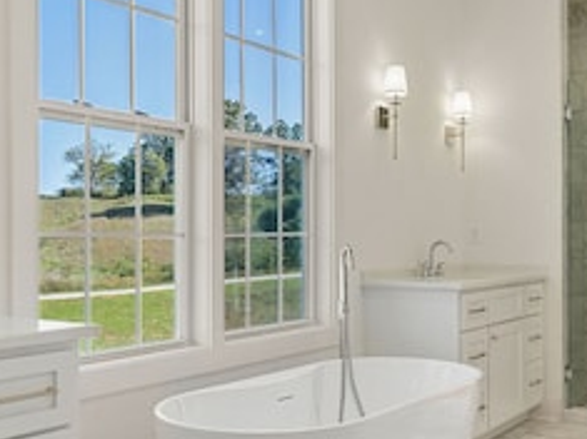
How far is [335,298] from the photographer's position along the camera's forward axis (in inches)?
156

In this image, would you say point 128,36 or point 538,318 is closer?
point 128,36

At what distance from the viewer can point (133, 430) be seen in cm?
290

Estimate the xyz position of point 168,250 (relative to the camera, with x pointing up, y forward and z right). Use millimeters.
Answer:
(-124, 3222, -481)

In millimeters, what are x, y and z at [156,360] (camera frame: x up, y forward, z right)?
(-514, 2991, -492)

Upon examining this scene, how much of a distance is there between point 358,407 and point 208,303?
2.47ft

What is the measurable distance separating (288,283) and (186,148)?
904 millimetres

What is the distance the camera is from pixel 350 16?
4133 mm

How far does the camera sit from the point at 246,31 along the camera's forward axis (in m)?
3.62

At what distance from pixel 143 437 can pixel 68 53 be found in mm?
1371

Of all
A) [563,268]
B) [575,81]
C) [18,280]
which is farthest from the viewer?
[575,81]

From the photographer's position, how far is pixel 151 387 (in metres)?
2.96

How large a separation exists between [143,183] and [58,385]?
1.20 m

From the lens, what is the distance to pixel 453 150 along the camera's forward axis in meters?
5.09

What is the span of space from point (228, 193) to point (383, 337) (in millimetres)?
1251

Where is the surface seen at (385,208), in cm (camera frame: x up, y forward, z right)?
(6, 440, 51)

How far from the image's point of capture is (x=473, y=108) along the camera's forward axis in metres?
5.14

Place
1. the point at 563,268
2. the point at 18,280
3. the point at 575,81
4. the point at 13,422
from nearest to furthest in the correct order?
the point at 13,422 < the point at 18,280 < the point at 563,268 < the point at 575,81

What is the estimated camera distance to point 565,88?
4978 mm

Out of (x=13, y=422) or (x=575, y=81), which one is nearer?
(x=13, y=422)

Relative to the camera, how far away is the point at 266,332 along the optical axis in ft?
11.9

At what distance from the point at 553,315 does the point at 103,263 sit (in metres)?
2.99

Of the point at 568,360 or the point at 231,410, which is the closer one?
the point at 231,410
